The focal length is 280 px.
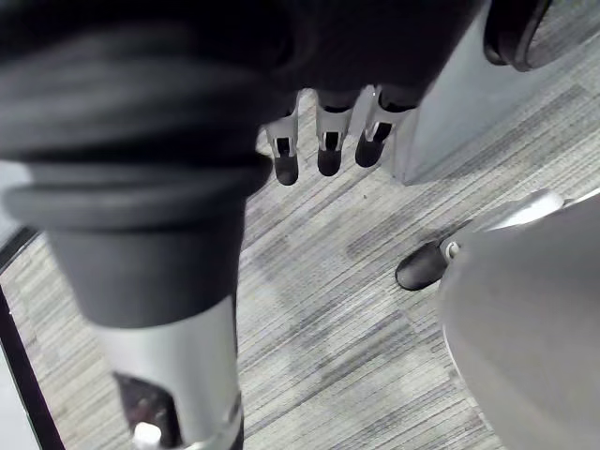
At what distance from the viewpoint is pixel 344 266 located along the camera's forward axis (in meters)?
0.62

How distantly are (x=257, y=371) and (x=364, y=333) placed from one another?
264 millimetres

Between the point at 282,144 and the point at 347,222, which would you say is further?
the point at 347,222

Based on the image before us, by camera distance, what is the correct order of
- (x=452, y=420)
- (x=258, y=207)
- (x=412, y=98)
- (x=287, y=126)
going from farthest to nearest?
1. (x=258, y=207)
2. (x=452, y=420)
3. (x=287, y=126)
4. (x=412, y=98)

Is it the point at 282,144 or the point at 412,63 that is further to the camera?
the point at 282,144

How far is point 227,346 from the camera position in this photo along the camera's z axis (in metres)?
0.07

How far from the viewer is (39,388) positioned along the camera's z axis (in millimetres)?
847

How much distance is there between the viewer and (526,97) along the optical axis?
542 mm

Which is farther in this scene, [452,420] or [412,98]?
[452,420]

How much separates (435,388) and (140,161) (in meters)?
0.66

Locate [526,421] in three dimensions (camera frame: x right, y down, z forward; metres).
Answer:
(0.131, 0.104, 0.157)

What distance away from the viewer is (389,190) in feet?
1.99

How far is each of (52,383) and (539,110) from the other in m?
1.42

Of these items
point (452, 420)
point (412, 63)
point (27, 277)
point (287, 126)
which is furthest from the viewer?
point (27, 277)

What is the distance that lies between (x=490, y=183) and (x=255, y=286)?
21.19 inches

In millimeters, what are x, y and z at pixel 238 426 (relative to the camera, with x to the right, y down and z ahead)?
(-16, 58, 87)

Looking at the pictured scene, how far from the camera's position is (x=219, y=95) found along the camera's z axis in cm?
4.7

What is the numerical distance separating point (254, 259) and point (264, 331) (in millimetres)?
171

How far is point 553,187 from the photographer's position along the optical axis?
1.705ft

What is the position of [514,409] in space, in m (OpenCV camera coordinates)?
(0.130, 0.102, 0.166)

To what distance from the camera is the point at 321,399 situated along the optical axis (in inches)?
23.94

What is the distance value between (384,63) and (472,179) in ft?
1.97

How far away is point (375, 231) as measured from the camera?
605 millimetres
